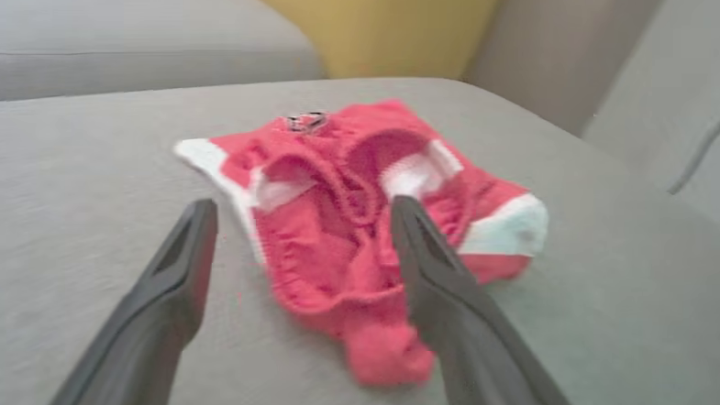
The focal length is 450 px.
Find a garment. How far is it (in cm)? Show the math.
Position in the image: (314, 172)
Endpoints: (274, 293), (424, 123)
Apparent span = √((424 − 274)² + (293 − 123)²) = 227 px
True span ≈ 11.6 cm
Depth = focal length × true span / apparent span = 450 × 11.6 / 227 = 23.0 cm
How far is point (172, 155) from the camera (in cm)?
32.3
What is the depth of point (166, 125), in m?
0.36
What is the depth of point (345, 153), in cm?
24.3
